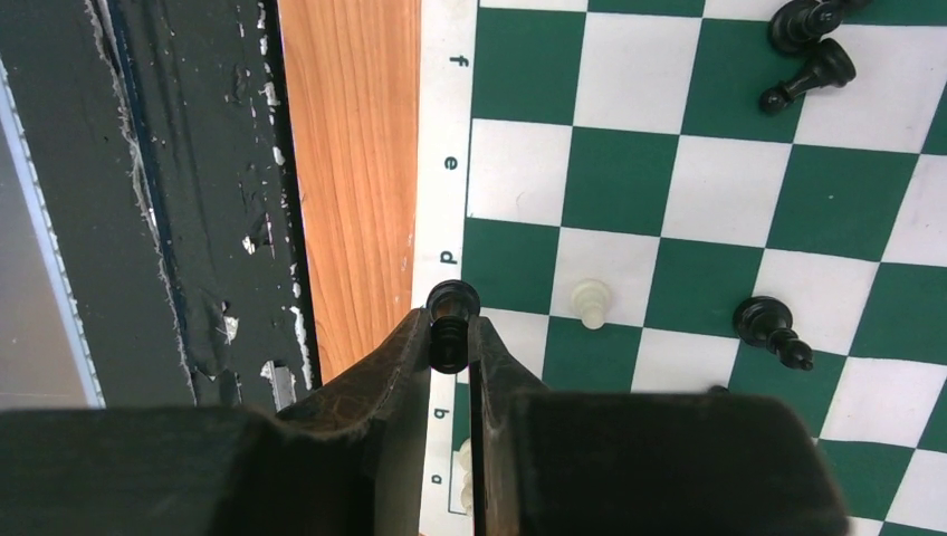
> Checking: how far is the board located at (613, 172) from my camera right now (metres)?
The board located at (613, 172) appears at a camera distance of 0.174 metres.
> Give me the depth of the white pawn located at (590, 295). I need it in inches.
The white pawn located at (590, 295) sits 7.3 inches from the camera.
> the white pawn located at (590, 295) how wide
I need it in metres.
A grasp on the white pawn located at (590, 295) requires a jaw opening of about 0.014 metres.
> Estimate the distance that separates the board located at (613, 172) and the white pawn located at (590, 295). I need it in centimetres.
In the real scene, the board located at (613, 172) and the white pawn located at (590, 295) are separated by 4.7 centimetres, point to point.
